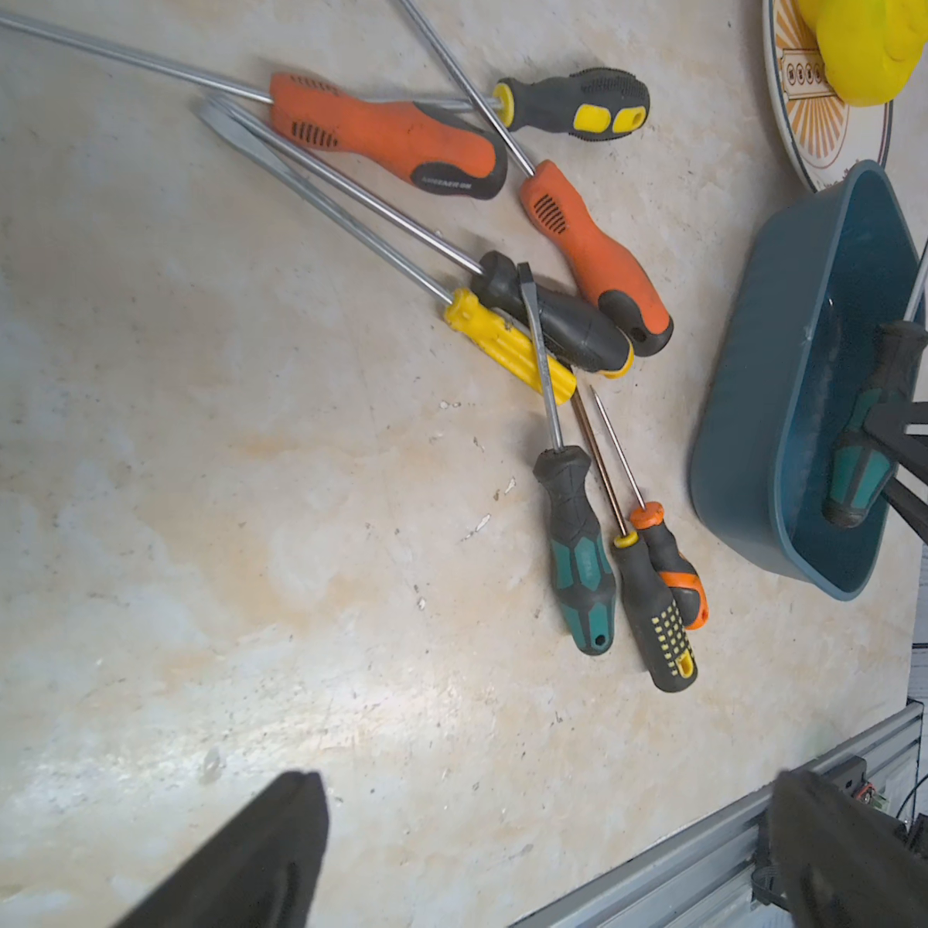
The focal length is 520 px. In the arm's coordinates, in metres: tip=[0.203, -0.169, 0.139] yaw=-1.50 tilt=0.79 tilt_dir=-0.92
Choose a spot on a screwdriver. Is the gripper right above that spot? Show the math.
Screwdriver: pixel (902, 356)
Going straight down, the gripper lands at: (309, 617)
Error right in the picture: about 0.287 m
Error up in the picture: about 0.105 m
Picture right, in the arm's axes = (cos(yaw), sin(yaw)) = (cos(-1.50), sin(-1.50)) = (0.071, -0.997)
Picture up, in the arm's axes = (-sin(yaw), cos(yaw)) = (0.997, 0.071)
Move = error right * picture right + error up * picture up = 0.287 * (0.071, -0.997) + 0.105 * (0.997, 0.071) = (0.125, -0.279) m
New position = tip + move = (0.203, -0.169) + (0.125, -0.279) = (0.328, -0.448) m
Length of the move = sqrt(0.125^2 + (-0.279)^2) = 0.306 m
Lined up (within 0.02 m)? 0.306 >= 0.02, so no
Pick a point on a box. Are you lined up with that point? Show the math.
Box: pixel (736, 387)
Going straight down, the gripper lands at: (309, 617)
Error right in the picture: about 0.232 m
Error up in the picture: about 0.091 m
Picture right, in the arm's axes = (cos(yaw), sin(yaw)) = (cos(-1.50), sin(-1.50)) = (0.071, -0.997)
Picture up, in the arm's axes = (-sin(yaw), cos(yaw)) = (0.997, 0.071)
Move = error right * picture right + error up * picture up = 0.232 * (0.071, -0.997) + 0.091 * (0.997, 0.071) = (0.107, -0.225) m
New position = tip + move = (0.203, -0.169) + (0.107, -0.225) = (0.310, -0.394) m
Length of the move = sqrt(0.107^2 + (-0.225)^2) = 0.249 m
Lined up (within 0.02 m)? 0.249 >= 0.02, so no
